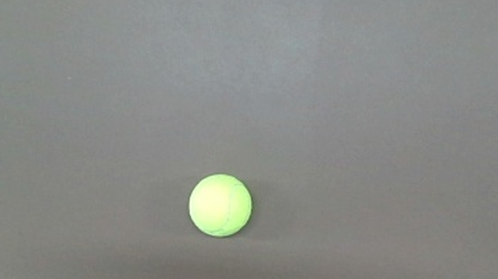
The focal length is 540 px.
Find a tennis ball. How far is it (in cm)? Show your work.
Pixel: (218, 198)
Endpoints: (189, 205), (251, 205)
Size in pixels = 251 - 189 = 62 px
Physical size ~ 6.6 cm
Distance = focal length * physical size / size in pixels = 540 * 6.6 / 62 = 57.5 cm
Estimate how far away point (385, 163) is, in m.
0.603
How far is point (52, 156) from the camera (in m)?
0.606
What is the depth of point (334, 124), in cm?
59.9
